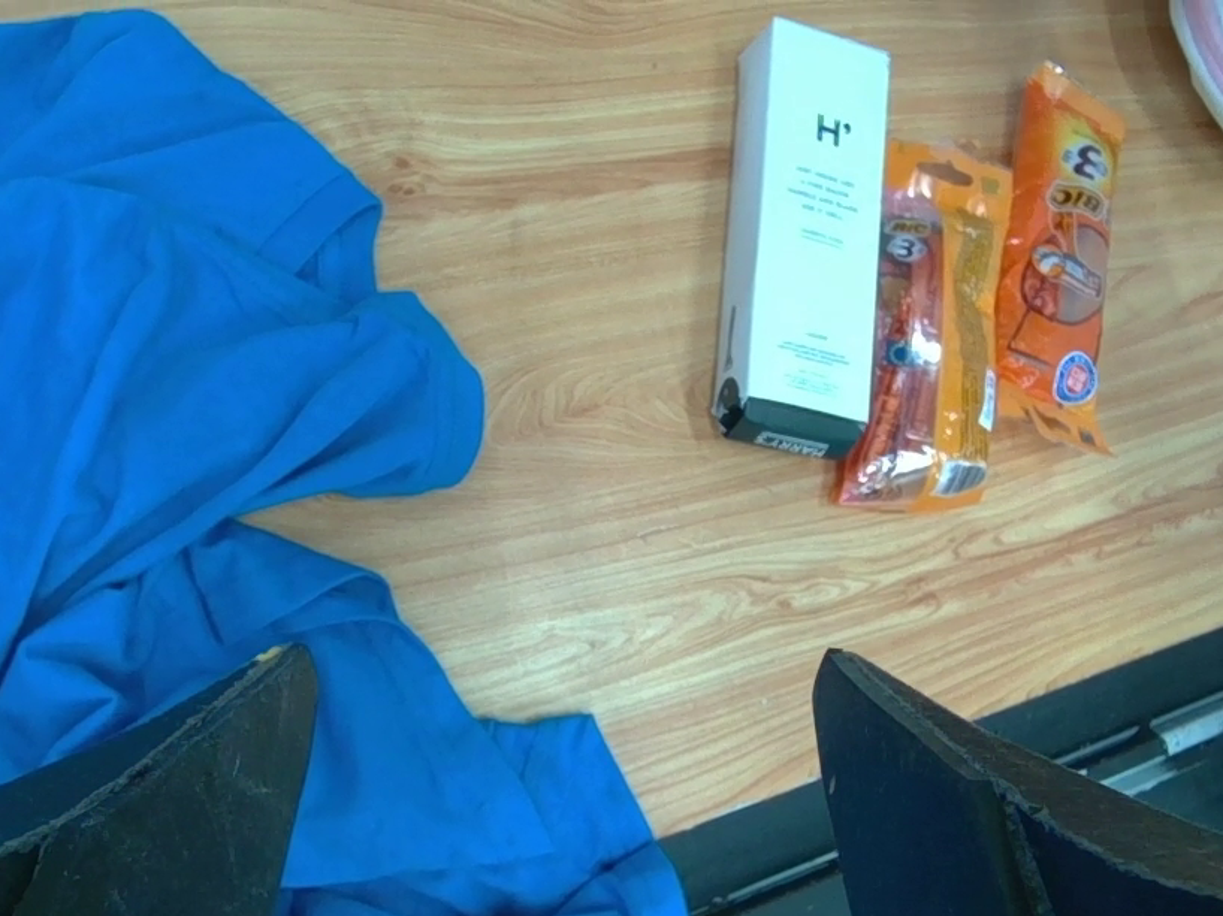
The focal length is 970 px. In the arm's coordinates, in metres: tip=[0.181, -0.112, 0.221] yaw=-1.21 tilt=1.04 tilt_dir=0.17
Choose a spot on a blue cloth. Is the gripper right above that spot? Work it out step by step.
Blue cloth: at (8, 338)
Where the gripper would land: (389, 670)
Error right in the image ≈ -0.124 m
Error up in the image ≈ 0.100 m
Image right, in the arm's axes = (cos(yaw), sin(yaw)) = (cos(-1.21), sin(-1.21)) = (0.353, -0.936)
Image up, in the arm's axes = (-sin(yaw), cos(yaw)) = (0.936, 0.353)
Move = error right × image right + error up × image up = -0.124 × (0.353, -0.936) + 0.100 × (0.936, 0.353) = (0.050, 0.151) m
New position = tip + move = (0.181, -0.112) + (0.050, 0.151) = (0.231, 0.039) m
Length of the move = √(0.050² + 0.151²) = 0.159 m
Lined up (within 0.02 m)? 0.159 ≥ 0.02, so no
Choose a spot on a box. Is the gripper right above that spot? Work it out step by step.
Box: at (812, 76)
Where the gripper would land: (389, 670)
Error right in the image ≈ 0.161 m
Error up in the image ≈ 0.244 m
Image right, in the arm's axes = (cos(yaw), sin(yaw)) = (cos(-1.21), sin(-1.21)) = (0.353, -0.936)
Image up, in the arm's axes = (-sin(yaw), cos(yaw)) = (0.936, 0.353)
Move = error right × image right + error up × image up = 0.161 × (0.353, -0.936) + 0.244 × (0.936, 0.353) = (0.285, -0.065) m
New position = tip + move = (0.181, -0.112) + (0.285, -0.065) = (0.466, -0.177) m
Length of the move = √(0.285² + (-0.065)²) = 0.292 m
Lined up (within 0.02 m)? 0.292 ≥ 0.02, so no
